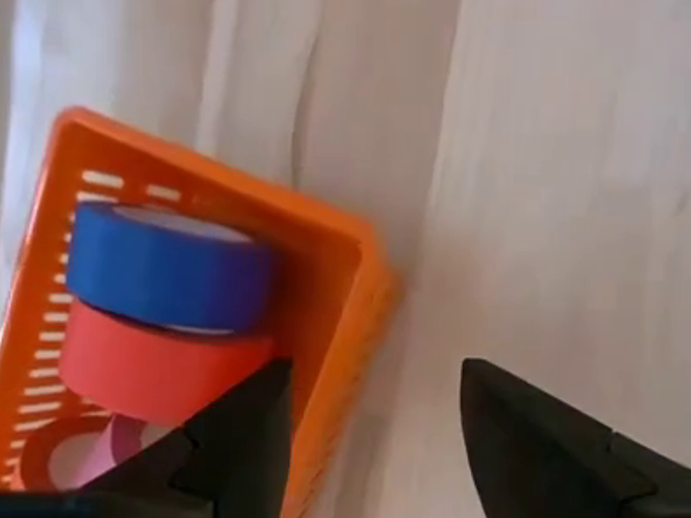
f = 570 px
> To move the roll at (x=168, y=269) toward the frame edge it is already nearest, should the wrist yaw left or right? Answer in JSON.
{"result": "right"}
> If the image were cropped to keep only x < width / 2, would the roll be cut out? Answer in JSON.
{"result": "no"}
